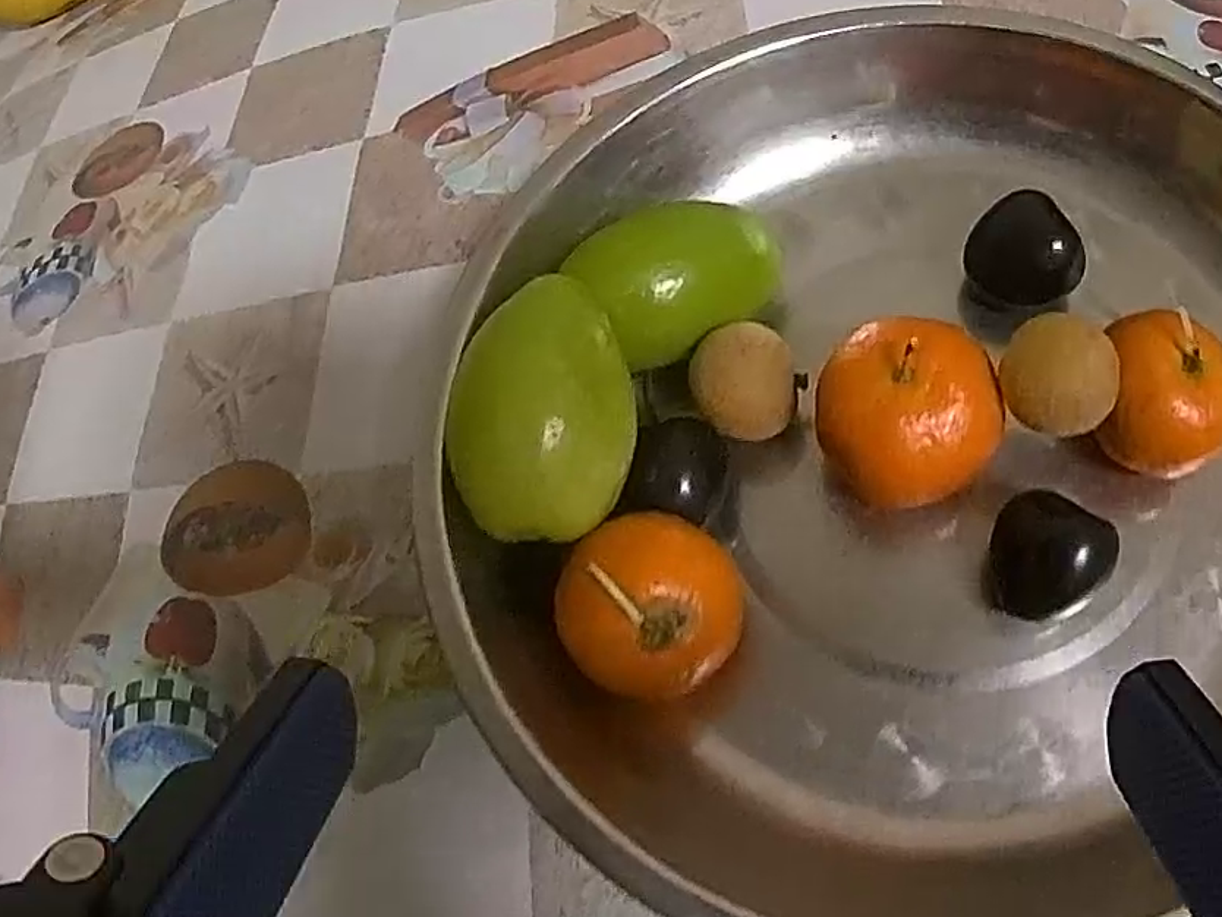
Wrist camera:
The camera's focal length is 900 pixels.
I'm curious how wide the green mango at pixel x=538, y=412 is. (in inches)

approximately 1.5 in

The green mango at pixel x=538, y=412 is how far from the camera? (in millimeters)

approximately 169 mm

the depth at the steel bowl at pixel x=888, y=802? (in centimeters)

approximately 17.0 cm

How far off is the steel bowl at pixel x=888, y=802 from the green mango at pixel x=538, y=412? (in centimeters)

approximately 10.5 cm

